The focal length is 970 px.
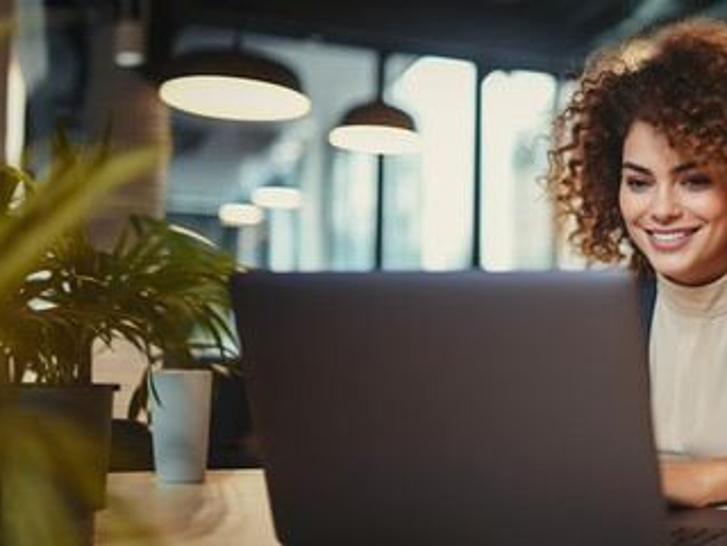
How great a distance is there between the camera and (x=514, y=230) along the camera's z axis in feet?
21.6

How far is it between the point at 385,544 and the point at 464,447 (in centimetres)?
12

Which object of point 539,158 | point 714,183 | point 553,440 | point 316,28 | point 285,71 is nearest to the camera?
point 553,440

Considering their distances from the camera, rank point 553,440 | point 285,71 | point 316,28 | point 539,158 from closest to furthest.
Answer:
point 553,440, point 539,158, point 285,71, point 316,28

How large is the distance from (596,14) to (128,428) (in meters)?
5.24

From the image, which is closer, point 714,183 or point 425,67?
point 714,183

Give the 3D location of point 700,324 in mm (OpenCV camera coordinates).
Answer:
(584, 88, 1651)

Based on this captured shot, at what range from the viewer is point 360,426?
0.72 metres

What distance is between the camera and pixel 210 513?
1098mm

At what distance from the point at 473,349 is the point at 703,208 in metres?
1.06

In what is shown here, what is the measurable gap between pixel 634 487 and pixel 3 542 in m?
0.42

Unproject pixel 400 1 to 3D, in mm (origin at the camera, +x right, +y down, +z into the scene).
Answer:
(239, -1706, 6106)

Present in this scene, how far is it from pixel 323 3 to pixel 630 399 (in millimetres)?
5698

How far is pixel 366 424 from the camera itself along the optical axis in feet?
2.34

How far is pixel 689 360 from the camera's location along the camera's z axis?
163 centimetres

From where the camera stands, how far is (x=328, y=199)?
29.1 feet

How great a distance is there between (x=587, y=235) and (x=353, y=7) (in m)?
4.39

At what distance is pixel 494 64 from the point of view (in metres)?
6.42

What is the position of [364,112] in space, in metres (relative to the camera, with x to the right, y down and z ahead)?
(0.01, -0.69, 4.18)

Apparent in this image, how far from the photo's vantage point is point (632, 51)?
6.06 ft

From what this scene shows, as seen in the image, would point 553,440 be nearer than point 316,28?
Yes

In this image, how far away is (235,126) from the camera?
929 centimetres

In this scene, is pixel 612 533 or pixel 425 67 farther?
pixel 425 67
